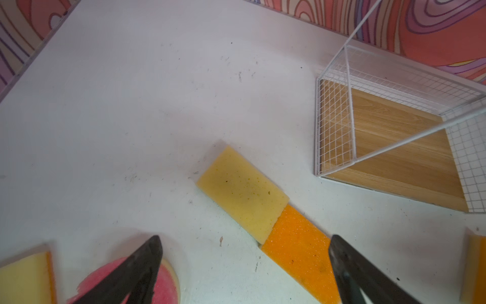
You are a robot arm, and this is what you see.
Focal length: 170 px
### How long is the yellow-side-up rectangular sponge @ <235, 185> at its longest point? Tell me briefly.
Roughly 0.113 m.

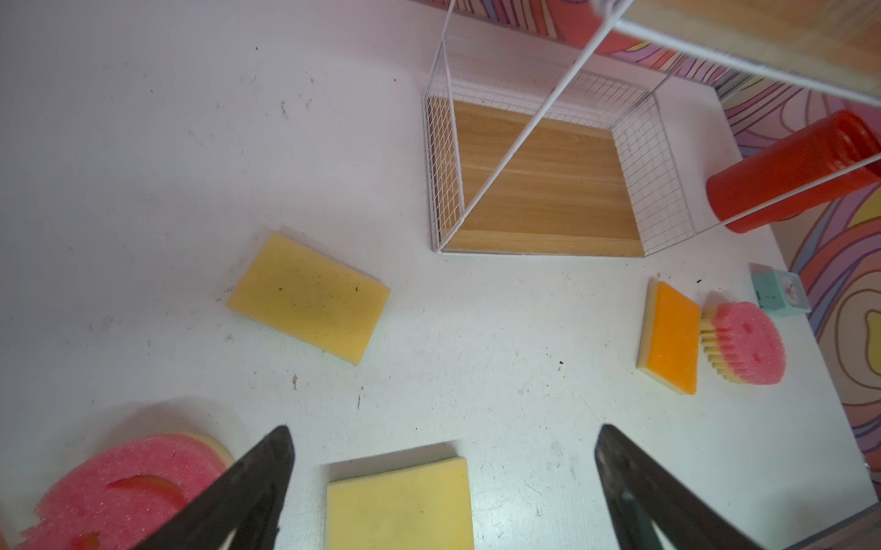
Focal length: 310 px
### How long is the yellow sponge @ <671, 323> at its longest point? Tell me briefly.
Roughly 0.118 m.

